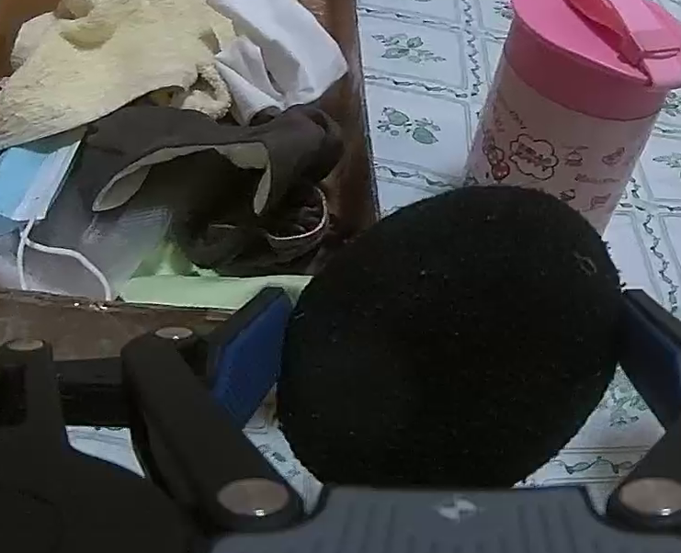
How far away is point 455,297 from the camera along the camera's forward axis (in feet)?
0.464

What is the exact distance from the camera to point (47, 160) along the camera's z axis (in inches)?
11.97

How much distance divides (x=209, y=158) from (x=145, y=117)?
0.038 meters

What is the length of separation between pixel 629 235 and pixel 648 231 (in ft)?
0.048

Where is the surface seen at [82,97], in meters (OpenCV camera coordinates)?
(-0.131, -0.082, 0.318)

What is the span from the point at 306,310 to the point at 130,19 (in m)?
0.268

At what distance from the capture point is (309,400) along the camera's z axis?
0.471ft

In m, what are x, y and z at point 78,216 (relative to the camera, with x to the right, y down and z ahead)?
(-0.124, -0.024, 0.308)

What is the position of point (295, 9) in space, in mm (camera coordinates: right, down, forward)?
(-28, -147, 364)

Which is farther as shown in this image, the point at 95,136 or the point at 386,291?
the point at 95,136

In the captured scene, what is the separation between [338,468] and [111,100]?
246 millimetres

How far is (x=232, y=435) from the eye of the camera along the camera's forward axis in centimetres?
7.8

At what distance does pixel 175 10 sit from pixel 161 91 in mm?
63

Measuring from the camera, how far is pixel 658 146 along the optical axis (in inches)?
17.25

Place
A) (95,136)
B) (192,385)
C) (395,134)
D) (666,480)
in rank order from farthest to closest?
(395,134) → (95,136) → (192,385) → (666,480)

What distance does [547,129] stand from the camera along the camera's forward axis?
11.50 inches

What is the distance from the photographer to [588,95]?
270mm

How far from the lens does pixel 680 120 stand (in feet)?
1.514

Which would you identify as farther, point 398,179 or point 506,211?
point 398,179

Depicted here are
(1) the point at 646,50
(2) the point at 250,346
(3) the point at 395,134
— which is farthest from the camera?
(3) the point at 395,134

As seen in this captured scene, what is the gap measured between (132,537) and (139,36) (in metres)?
0.333

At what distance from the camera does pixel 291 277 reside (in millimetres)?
283

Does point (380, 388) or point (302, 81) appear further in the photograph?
point (302, 81)
